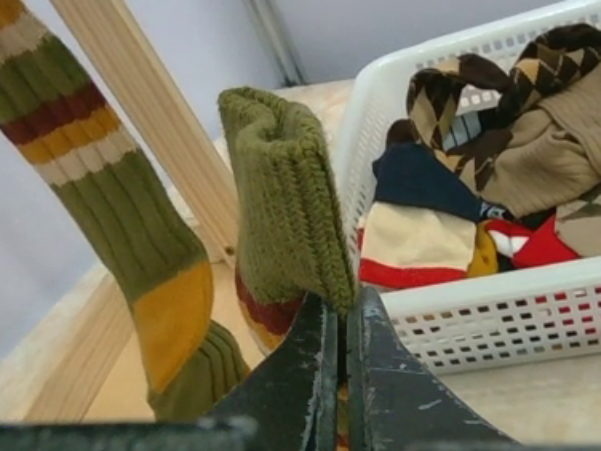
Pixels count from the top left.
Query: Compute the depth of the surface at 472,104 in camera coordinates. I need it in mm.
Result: 623 mm
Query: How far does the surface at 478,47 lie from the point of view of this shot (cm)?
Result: 60.2 cm
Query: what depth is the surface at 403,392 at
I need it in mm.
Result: 88 mm
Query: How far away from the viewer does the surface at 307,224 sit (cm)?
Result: 12.2 cm
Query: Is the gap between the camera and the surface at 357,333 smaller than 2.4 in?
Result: no
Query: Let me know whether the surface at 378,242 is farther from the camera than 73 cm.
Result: no
